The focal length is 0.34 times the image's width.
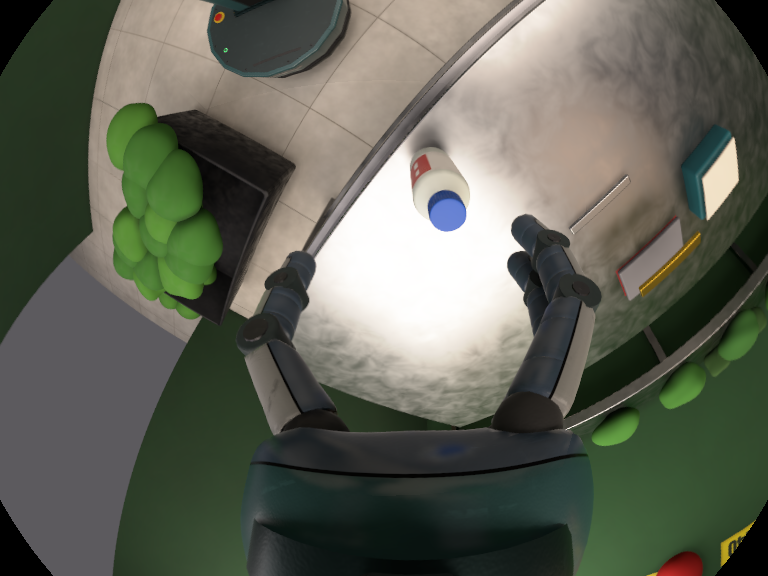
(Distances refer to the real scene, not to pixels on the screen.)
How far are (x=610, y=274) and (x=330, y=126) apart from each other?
114.1 cm

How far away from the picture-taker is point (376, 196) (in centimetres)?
35.4

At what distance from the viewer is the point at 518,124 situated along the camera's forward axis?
265mm

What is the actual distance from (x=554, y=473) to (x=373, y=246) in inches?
15.62

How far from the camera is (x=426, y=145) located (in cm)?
30.0

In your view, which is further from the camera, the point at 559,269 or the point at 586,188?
the point at 586,188

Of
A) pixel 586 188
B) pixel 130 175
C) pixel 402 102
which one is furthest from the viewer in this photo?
pixel 402 102

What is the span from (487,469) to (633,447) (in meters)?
1.83

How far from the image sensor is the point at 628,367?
1.10 meters

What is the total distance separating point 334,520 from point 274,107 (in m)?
1.32

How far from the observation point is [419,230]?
1.268 feet

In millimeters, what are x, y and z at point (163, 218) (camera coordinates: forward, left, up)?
(699, 797, 251)

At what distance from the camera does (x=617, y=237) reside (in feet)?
1.15

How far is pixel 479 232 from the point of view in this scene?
14.98 inches

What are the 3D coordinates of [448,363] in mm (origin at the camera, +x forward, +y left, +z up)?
(625, -160, -187)

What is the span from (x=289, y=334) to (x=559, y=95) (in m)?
0.40

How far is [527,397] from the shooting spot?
0.04 m

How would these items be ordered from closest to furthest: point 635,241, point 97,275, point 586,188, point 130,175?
1. point 586,188
2. point 635,241
3. point 130,175
4. point 97,275

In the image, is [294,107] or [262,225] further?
[262,225]

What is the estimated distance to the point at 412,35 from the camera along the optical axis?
703mm

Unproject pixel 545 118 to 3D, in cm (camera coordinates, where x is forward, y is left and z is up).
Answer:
(25.1, -21.2, 22.3)

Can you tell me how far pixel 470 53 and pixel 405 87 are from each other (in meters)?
0.80

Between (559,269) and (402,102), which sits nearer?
(559,269)
